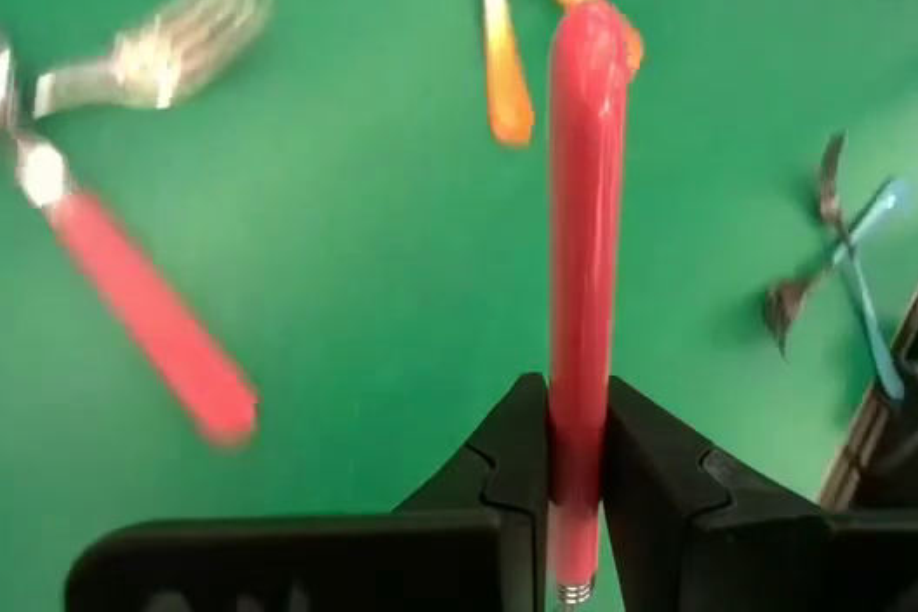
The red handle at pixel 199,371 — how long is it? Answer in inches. roughly 4.2 in
